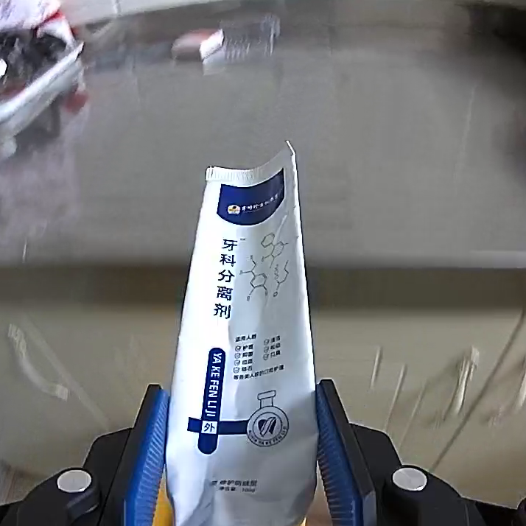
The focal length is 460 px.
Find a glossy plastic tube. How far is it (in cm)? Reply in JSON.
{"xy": [247, 356], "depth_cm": 12.5}
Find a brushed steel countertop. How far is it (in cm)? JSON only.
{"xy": [320, 148], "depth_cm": 33.8}
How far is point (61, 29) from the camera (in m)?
0.60
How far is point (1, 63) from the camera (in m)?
0.52
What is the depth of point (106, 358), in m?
0.41
